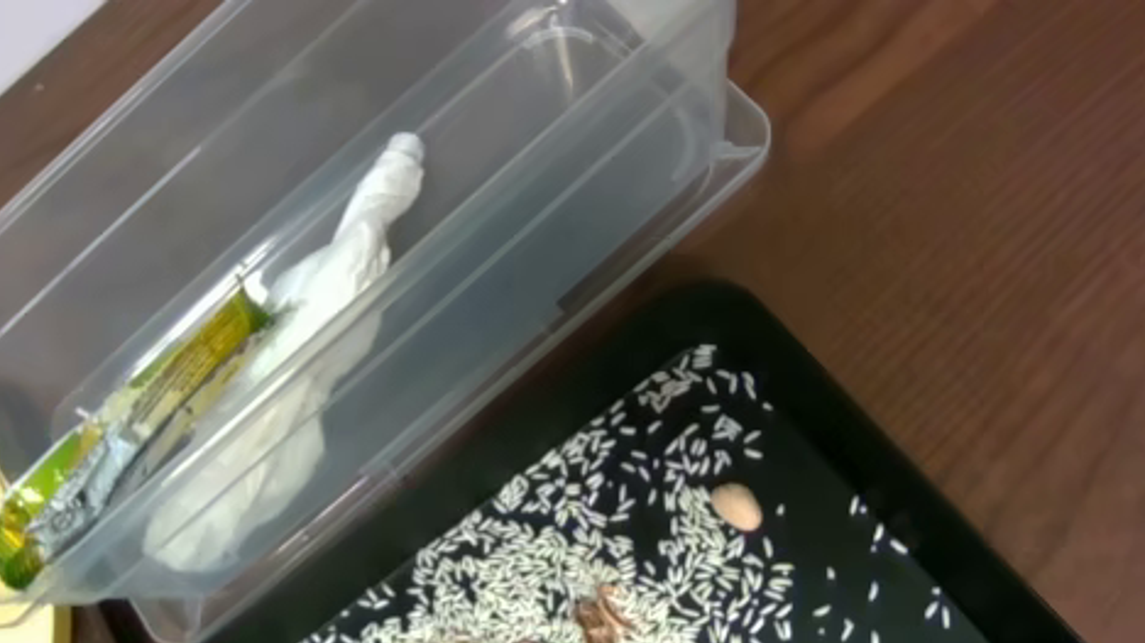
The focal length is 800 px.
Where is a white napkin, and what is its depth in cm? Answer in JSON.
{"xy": [321, 284], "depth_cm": 31.6}
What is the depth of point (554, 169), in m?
0.23
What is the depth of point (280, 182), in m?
0.34
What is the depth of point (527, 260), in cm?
26.6
